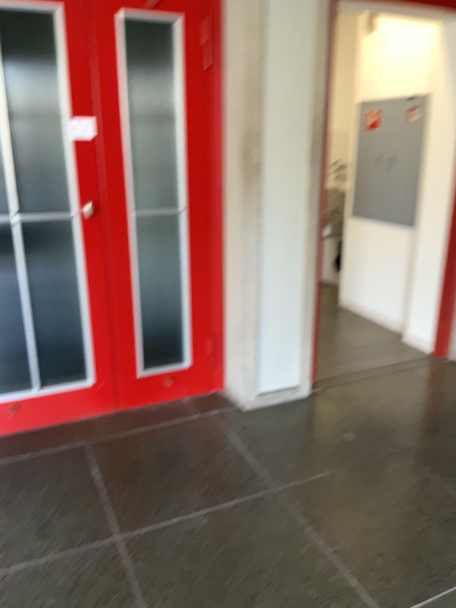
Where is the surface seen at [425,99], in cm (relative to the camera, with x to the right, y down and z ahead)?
(133, -137, 344)

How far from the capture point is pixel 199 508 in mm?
2037

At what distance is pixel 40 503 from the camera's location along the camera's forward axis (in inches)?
81.1

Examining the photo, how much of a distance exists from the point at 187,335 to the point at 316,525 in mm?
1237

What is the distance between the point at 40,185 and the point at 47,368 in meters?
0.90

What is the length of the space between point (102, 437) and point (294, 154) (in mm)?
1698

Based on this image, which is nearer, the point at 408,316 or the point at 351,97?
the point at 408,316

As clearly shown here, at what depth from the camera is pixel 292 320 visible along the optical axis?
282 cm

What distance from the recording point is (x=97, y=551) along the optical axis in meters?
1.82

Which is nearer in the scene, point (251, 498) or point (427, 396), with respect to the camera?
point (251, 498)

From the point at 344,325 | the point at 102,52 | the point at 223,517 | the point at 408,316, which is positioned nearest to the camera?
the point at 223,517

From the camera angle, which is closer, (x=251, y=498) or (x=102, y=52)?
(x=251, y=498)

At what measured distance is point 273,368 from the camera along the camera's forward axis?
2.85m

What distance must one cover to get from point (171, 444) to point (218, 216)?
46.6 inches

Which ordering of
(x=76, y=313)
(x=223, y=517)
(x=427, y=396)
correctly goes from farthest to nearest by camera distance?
(x=427, y=396)
(x=76, y=313)
(x=223, y=517)

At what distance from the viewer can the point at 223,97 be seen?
2471 millimetres

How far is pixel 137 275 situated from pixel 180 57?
3.49 ft

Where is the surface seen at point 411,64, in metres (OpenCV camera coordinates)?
(1.26, -1.64, 3.52)

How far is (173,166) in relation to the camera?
101 inches

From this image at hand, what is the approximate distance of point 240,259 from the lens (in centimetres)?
262

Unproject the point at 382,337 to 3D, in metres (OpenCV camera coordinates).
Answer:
(1.15, 0.26, 3.83)

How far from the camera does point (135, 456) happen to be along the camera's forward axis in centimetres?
237

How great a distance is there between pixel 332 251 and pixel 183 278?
2383mm
